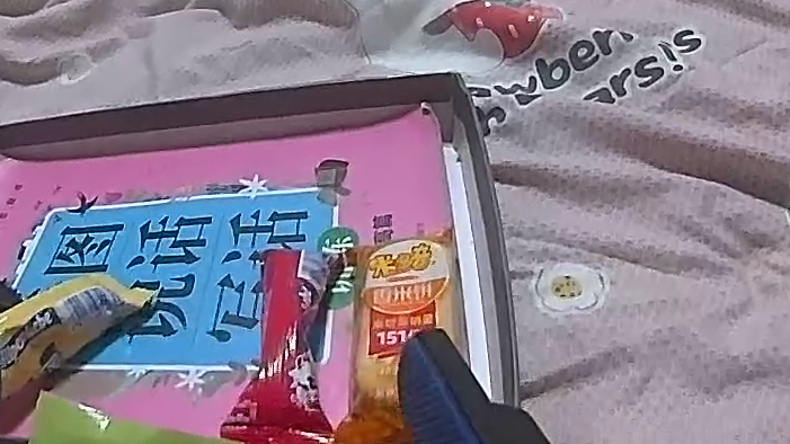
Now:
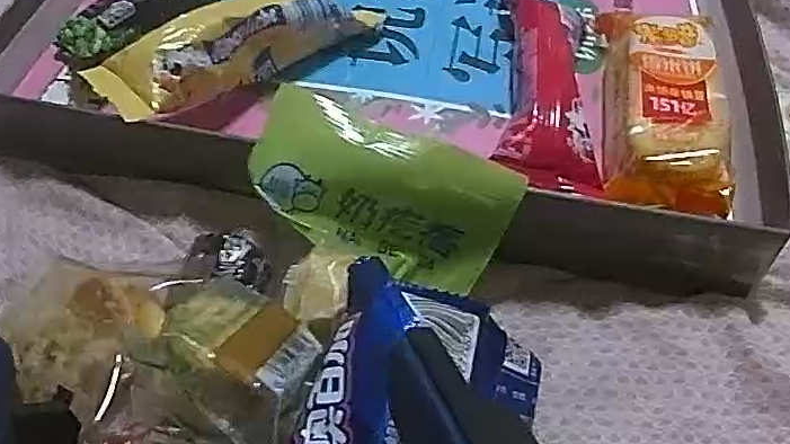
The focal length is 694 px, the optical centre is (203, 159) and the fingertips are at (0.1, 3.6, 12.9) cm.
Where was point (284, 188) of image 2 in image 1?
out of view
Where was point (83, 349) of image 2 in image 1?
out of view
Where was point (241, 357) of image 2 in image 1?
out of view
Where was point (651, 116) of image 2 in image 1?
[377, 353]
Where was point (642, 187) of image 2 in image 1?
[369, 424]
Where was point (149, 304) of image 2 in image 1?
out of view
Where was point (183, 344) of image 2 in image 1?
out of view
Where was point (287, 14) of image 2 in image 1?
[61, 314]
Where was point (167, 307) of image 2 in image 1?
out of view
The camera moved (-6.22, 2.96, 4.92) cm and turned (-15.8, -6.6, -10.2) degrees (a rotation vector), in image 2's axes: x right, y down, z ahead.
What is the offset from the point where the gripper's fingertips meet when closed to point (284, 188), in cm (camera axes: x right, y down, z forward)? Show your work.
Match in image 1: out of view, so can't triangulate
Depth ≈ 19.7 cm
Right of the camera = (x - centre x) * depth / focal length = (284 - 203) * 19.7 / 694 = 2.3 cm
Down from the camera = (y - centre y) * depth / focal length = (188 - 159) * 19.7 / 694 = 0.8 cm
Offset = (right, down, depth) - fingertips = (2.3, 0.8, 19.7) - (0.1, 3.6, 12.9) = (2.2, -2.8, 6.8) cm
If I closed now, would that point be between the fingertips? no
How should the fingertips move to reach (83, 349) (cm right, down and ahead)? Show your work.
Match in image 1: out of view, so can't triangulate
Depth ≈ 17.5 cm
Right of the camera ≈ -3.1 cm
Down from the camera ≈ 5.0 cm
Offset = (right, down, depth) - fingertips = (-3.1, 5.0, 17.5) - (0.1, 3.6, 12.9) = (-3.2, 1.4, 4.6) cm
If I closed now, would that point be between the fingertips? no
